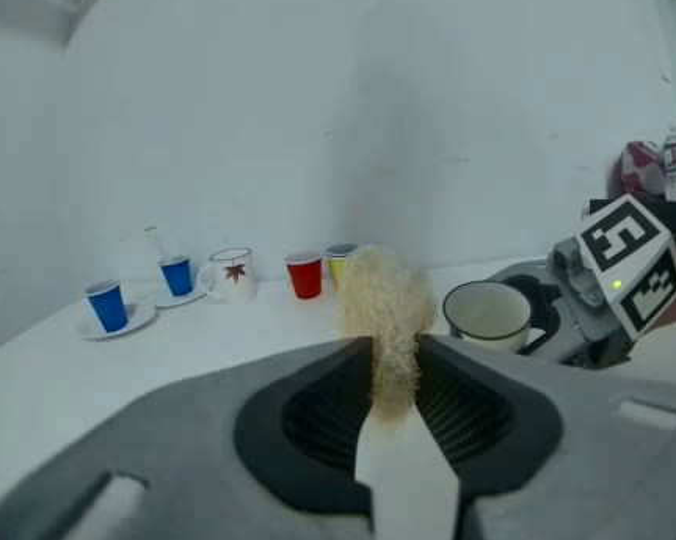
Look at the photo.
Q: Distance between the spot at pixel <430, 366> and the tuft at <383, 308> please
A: about 0.039 m
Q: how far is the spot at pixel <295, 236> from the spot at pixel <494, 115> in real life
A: about 0.541 m
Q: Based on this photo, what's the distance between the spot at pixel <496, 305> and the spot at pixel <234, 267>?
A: about 0.413 m
